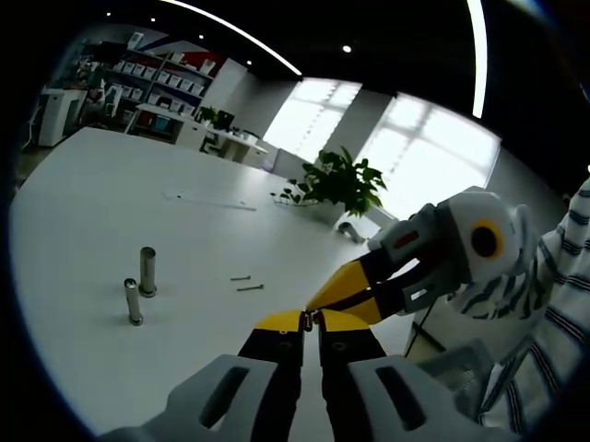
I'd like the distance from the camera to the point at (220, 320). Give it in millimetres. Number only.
212
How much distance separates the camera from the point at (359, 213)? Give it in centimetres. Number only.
102.9
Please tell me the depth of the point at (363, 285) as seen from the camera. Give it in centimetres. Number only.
12.5
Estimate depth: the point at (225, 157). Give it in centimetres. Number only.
329.2
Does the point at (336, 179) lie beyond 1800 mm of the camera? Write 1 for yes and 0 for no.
0
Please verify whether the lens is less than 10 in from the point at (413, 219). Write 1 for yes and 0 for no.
1
